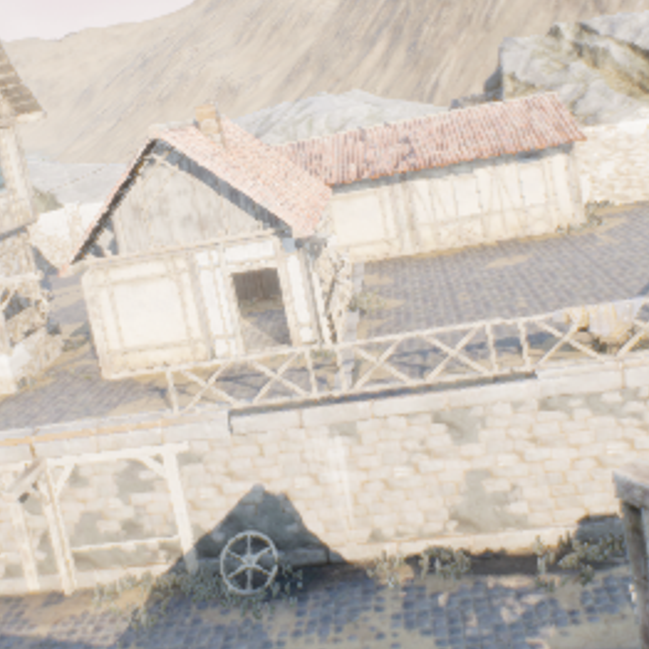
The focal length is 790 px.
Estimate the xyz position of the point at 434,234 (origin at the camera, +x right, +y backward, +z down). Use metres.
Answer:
(3.74, -27.75, -3.32)

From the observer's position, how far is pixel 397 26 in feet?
243

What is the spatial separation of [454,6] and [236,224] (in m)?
56.5

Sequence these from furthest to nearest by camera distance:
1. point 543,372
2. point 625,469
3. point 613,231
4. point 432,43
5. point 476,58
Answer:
point 432,43, point 476,58, point 613,231, point 543,372, point 625,469

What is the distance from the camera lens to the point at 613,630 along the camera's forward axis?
1413 centimetres

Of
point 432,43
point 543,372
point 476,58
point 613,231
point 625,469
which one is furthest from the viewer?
point 432,43

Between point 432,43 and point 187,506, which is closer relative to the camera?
point 187,506

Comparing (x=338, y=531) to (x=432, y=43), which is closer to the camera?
(x=338, y=531)

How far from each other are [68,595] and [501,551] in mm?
8964

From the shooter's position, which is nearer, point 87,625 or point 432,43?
point 87,625

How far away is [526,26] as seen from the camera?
5857 centimetres

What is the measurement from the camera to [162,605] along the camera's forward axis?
1646cm

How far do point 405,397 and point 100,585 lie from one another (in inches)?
298

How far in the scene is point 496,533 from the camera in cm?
1656

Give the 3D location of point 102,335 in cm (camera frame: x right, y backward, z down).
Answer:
(-566, -1995, 17)

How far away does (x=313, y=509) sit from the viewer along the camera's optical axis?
1686cm

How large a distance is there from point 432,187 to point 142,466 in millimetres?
14954

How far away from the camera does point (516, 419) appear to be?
16.0 metres

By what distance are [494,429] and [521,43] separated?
27.9 m

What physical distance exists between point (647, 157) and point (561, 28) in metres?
11.0

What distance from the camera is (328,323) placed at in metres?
19.7

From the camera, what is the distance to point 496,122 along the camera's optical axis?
27.9 m

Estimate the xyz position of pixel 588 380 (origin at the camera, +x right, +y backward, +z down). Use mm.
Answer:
(4808, -15519, 873)
